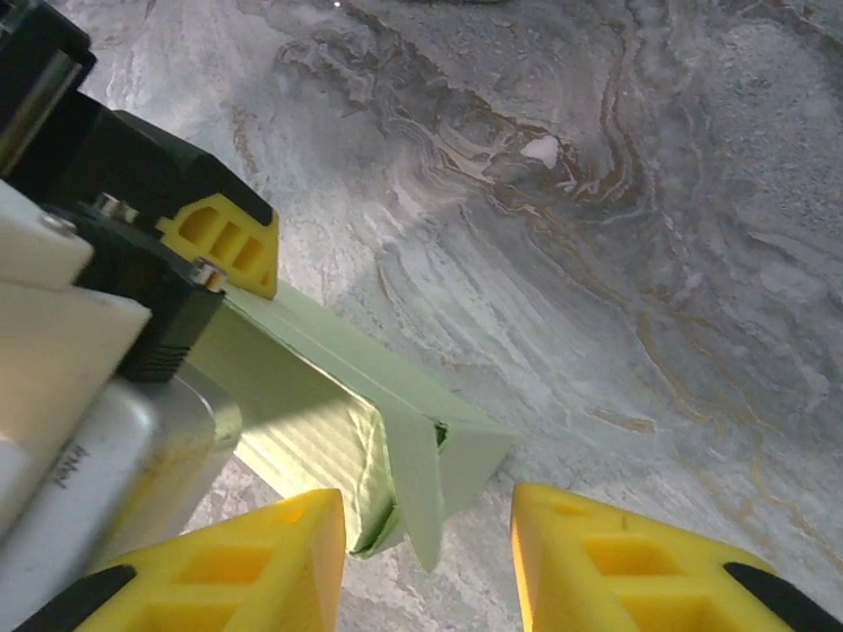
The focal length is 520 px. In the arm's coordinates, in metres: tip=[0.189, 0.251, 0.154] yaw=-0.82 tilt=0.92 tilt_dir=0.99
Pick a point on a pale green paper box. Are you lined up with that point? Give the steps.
Pale green paper box: pixel (349, 420)
Spot straight below the gripper: (527, 534)
Error right in the picture ≈ -0.028 m
Error up in the picture ≈ 0.025 m
Picture right, in the arm's axes = (cos(yaw), sin(yaw)) = (cos(-0.82), sin(-0.82)) = (0.682, -0.731)
Picture up, in the arm's axes = (-sin(yaw), cos(yaw)) = (0.731, 0.682)
Move = error right × picture right + error up × picture up = -0.028 × (0.682, -0.731) + 0.025 × (0.731, 0.682) = (-0.001, 0.038) m
Goal = tip + move = (0.189, 0.251) + (-0.001, 0.038) = (0.188, 0.289) m
Length of the move = √((-0.001)² + 0.038²) = 0.038 m
Lined up (within 0.02 m)? 0.038 ≥ 0.02, so no
